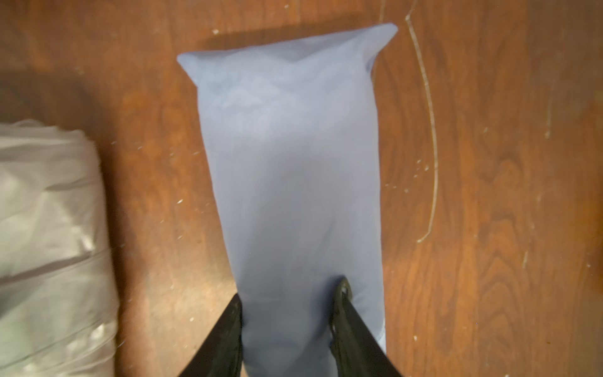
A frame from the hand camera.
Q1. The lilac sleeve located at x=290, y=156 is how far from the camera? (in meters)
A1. The camera is 0.102m from the lilac sleeve located at x=290, y=156.

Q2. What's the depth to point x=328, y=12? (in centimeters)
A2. Maybe 10.7cm.

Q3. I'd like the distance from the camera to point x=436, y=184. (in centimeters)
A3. Somewhere near 12.4cm.

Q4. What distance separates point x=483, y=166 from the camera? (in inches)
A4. Point x=483, y=166 sits about 4.9in away.

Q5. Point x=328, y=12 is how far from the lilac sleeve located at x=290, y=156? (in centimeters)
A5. Looks like 7.1cm.

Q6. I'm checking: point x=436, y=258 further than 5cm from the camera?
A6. Yes

